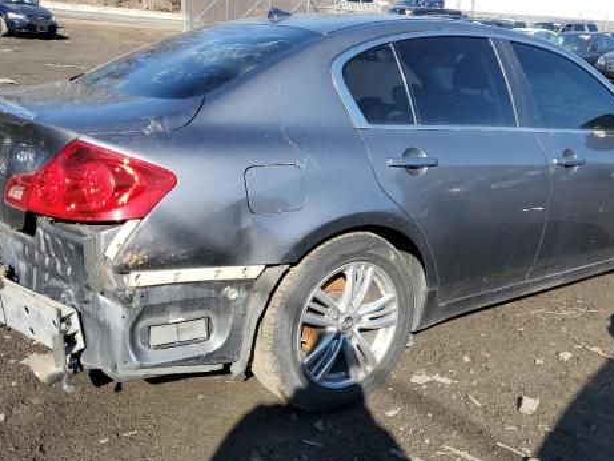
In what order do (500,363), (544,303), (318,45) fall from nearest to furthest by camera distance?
1. (318,45)
2. (500,363)
3. (544,303)

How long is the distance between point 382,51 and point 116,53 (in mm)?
18339

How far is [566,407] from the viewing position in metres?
3.30

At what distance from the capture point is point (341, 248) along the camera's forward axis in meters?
2.98

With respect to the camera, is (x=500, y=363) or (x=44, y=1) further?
(x=44, y=1)

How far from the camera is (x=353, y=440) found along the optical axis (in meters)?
3.00

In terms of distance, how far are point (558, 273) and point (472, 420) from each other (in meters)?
1.24

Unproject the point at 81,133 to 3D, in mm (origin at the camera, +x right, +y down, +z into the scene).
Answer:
(-824, -354, 2598)

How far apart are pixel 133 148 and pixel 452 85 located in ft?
5.60

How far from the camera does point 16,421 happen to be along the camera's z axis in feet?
10.1

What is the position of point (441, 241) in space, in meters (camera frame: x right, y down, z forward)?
(0.64, 0.05, 3.31)

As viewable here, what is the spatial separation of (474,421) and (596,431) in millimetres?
547

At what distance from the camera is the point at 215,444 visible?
2968mm

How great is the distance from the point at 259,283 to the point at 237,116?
0.67 meters

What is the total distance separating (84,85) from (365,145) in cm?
142

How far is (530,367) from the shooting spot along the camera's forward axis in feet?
12.1

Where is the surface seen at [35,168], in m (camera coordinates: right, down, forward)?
(-1.04, -0.24, 2.72)

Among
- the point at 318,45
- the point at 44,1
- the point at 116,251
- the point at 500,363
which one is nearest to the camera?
the point at 116,251

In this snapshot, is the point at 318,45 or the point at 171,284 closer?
the point at 171,284

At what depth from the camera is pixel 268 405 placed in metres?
3.26

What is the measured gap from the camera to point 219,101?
282 centimetres

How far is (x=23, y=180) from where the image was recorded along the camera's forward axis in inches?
109

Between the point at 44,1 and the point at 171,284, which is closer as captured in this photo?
the point at 171,284
